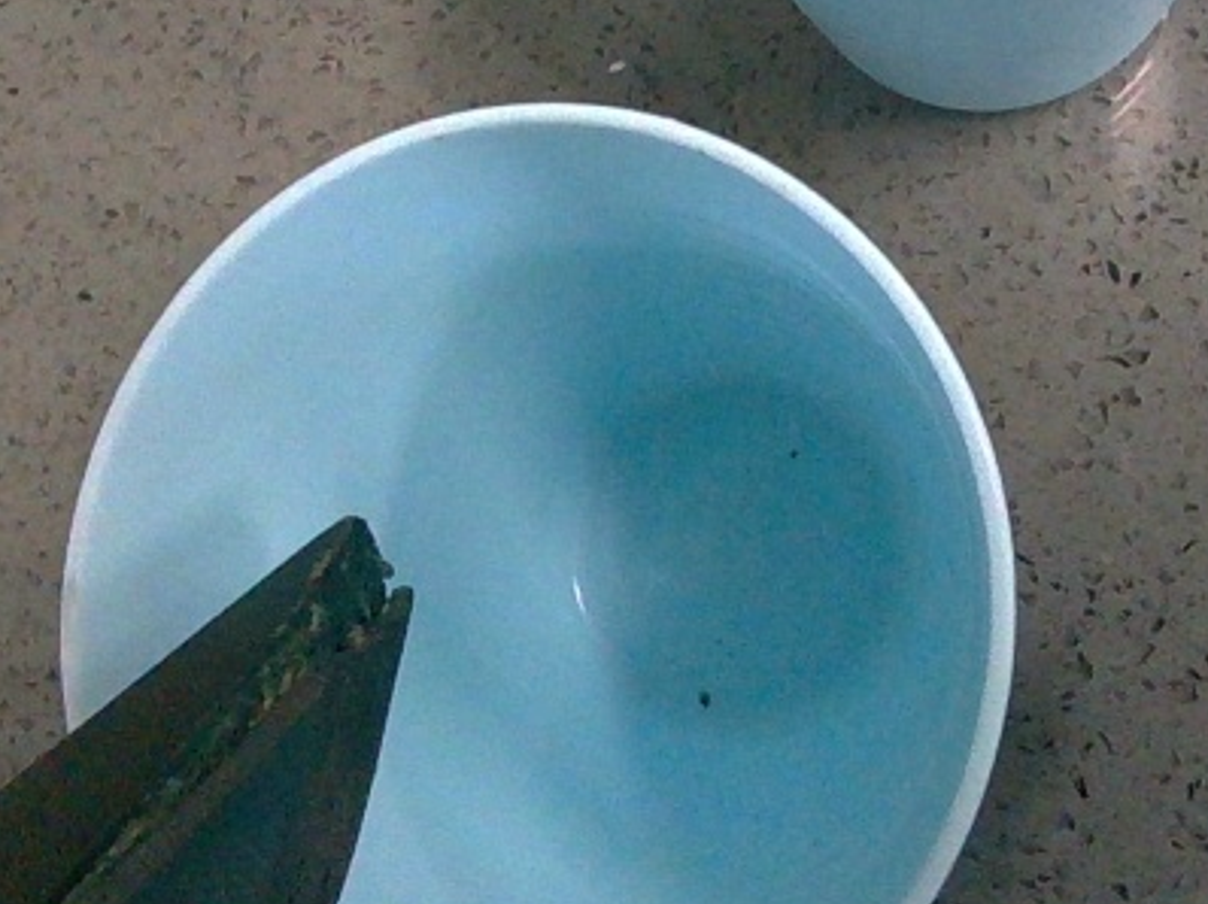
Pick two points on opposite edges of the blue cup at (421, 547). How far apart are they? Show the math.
Physical size ≈ 7.5 cm
Edges: (71, 547), (1009, 547)
Apparent size = 1009 − 71 = 938 px
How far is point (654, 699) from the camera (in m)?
0.167
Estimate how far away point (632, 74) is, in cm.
18.9
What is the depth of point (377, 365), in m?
0.125
